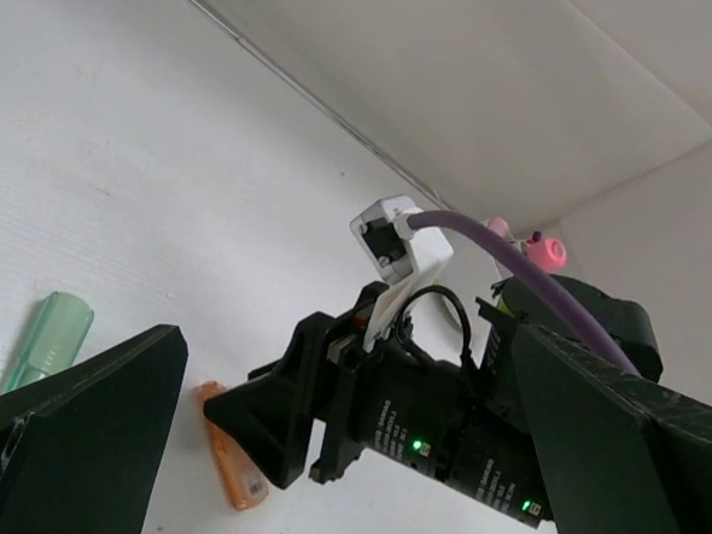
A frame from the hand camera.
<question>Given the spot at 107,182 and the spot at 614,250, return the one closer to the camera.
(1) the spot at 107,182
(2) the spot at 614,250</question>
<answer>1</answer>
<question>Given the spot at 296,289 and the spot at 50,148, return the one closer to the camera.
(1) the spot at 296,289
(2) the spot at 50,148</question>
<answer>2</answer>
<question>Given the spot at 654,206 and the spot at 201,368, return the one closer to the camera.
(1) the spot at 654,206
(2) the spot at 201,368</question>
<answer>2</answer>
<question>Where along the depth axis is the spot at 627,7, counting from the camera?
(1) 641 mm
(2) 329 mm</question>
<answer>1</answer>
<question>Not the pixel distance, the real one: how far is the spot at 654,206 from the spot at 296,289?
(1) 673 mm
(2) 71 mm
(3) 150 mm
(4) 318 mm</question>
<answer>1</answer>
